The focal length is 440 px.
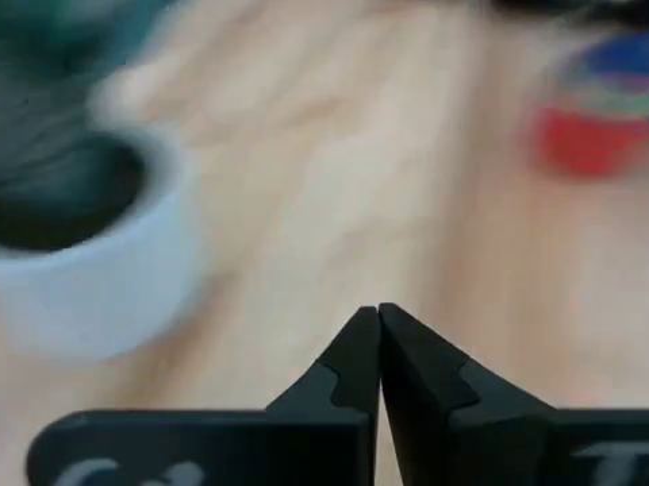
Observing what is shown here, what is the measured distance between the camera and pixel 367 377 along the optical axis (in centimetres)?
6.8

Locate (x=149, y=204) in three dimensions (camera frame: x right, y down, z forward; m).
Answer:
(-0.070, -0.015, 0.177)

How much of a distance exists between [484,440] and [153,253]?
0.164 meters

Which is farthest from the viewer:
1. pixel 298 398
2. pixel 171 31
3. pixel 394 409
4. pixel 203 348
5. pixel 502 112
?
pixel 171 31

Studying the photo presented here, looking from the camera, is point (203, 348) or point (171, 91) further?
point (171, 91)

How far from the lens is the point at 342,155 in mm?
314

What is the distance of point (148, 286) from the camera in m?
0.192

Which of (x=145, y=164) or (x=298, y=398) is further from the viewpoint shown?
(x=145, y=164)

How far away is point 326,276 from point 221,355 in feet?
0.231

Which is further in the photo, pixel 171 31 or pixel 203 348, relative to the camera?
pixel 171 31

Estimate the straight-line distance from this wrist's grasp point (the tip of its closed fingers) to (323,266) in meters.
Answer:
0.140

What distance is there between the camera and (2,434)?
0.187 m

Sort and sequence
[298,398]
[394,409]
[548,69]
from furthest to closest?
[548,69]
[394,409]
[298,398]

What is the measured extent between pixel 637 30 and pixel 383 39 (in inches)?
11.34

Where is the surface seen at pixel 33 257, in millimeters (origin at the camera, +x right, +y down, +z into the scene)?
(-106, 5, 161)

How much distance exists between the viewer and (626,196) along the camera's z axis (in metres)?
0.292

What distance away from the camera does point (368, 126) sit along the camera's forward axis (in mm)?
338

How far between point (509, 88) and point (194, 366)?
34.4 centimetres

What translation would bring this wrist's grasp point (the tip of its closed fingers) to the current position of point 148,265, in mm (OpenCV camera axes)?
(-87, -11, 76)

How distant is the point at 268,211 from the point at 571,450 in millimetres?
250

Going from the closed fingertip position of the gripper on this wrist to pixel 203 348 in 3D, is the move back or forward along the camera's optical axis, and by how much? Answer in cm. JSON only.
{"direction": "forward", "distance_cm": 10.5}

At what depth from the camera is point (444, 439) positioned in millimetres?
60

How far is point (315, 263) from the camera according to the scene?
249 millimetres

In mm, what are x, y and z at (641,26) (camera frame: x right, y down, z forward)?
(351, -240, 474)

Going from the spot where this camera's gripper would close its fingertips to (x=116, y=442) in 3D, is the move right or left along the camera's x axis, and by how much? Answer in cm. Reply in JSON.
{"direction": "left", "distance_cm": 3.0}

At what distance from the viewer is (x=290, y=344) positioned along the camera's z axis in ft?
0.709

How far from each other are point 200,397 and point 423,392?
15.6cm
